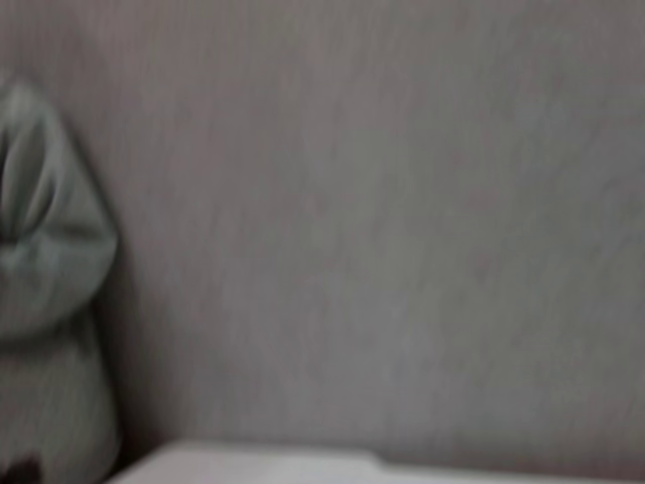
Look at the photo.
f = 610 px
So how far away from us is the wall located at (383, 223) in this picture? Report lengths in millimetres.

603 millimetres from the camera.

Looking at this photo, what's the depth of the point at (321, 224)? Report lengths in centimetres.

The point at (321, 224) sits about 63.7 centimetres away.

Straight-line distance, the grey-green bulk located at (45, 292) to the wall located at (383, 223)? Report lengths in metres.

roughly 0.383 metres

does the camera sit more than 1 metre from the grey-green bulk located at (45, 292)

No.

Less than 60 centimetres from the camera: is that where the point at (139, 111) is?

No.

